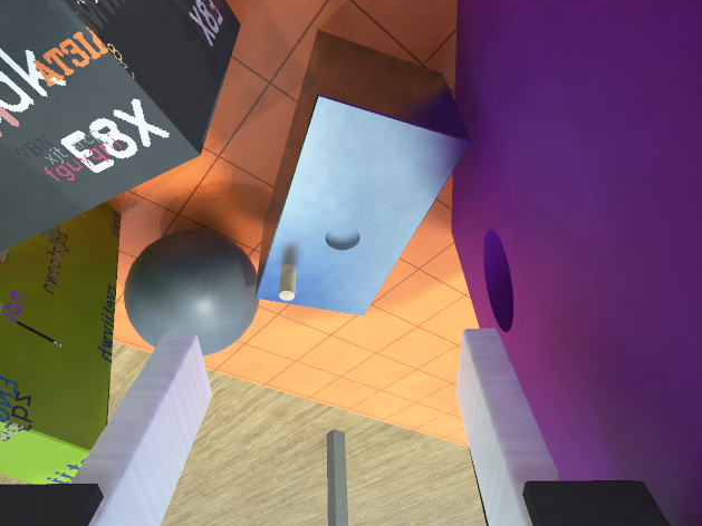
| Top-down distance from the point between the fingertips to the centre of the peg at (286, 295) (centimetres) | 4.5 centimeters |
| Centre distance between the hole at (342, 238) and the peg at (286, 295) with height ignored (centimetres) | 3.0 centimeters |
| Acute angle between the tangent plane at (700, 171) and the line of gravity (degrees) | 0° |
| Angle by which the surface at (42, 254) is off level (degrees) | 71° |
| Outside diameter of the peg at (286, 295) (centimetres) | 0.7 centimeters |
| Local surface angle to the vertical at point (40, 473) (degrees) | 71° |
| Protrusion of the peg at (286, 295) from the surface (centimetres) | 1.5 centimeters |
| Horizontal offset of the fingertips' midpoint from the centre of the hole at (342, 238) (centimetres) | 2.3 centimeters |
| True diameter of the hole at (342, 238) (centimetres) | 1.4 centimeters |
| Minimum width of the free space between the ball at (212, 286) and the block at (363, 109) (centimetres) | 0.6 centimeters |
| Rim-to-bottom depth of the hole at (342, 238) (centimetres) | 0.3 centimeters |
